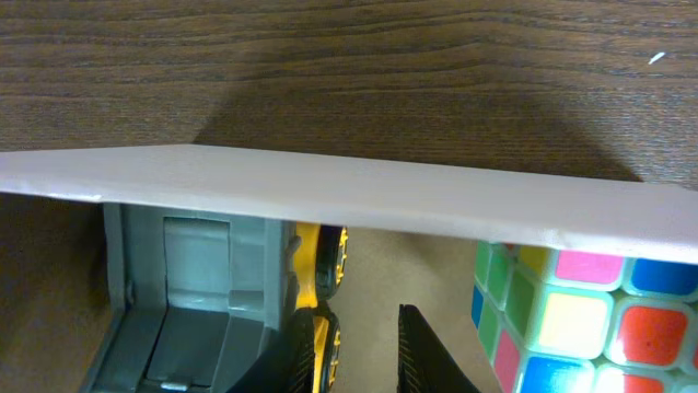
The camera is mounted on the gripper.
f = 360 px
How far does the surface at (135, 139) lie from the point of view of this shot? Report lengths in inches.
6.1 inches
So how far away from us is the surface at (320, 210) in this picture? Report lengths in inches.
2.0 inches
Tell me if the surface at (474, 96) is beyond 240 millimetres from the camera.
No
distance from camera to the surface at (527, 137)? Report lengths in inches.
5.4 inches
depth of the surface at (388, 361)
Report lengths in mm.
159 millimetres
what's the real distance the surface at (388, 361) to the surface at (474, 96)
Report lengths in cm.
11.9 centimetres
